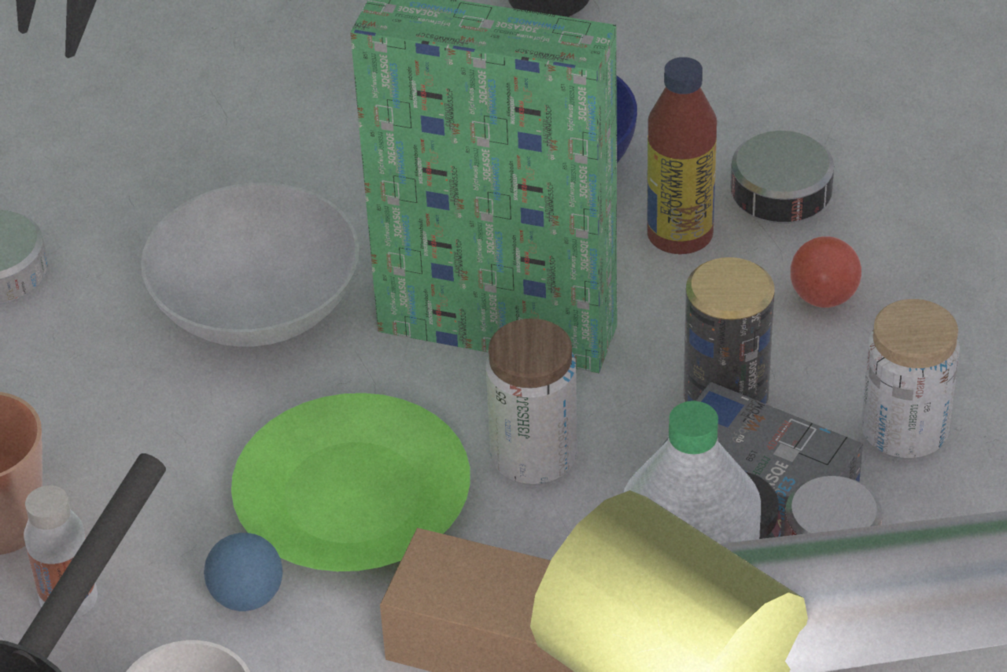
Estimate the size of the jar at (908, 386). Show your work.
True size ≈ 12.2 cm
Opposite edges: (900, 456), (920, 299)
Apparent size = √((920 − 900)² + (456 − 299)²) = 158 px
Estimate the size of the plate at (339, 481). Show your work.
True size ≈ 17.9 cm
Opposite edges: (232, 481), (470, 481)
Apparent size = 470 − 232 = 238 px
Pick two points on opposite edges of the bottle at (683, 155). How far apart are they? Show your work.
True size ≈ 5.4 cm
Opposite edges: (647, 155), (715, 155)
Apparent size = 715 − 647 = 68 px
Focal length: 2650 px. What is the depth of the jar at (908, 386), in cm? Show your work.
Depth = focal length × true size / apparent size = 2650 × 12.2 / 158 = 204.6 cm
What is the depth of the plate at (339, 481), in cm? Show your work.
Depth = focal length × true size / apparent size = 2650 × 17.9 / 238 = 199.3 cm
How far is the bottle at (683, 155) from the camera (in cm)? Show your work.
Depth = focal length × true size / apparent size = 2650 × 5.4 / 68 = 210.4 cm
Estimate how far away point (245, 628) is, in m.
1.915
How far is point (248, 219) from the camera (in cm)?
218.4
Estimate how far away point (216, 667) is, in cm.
178.8
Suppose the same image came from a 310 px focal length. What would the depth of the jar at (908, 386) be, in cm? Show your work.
Depth = focal length × true size / apparent size = 310 × 12.2 / 158 = 23.9 cm
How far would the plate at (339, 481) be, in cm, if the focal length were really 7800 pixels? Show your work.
Depth = focal length × true size / apparent size = 7800 × 17.9 / 238 = 586.6 cm
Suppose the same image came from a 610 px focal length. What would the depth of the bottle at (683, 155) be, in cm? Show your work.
Depth = focal length × true size / apparent size = 610 × 5.4 / 68 = 48.4 cm
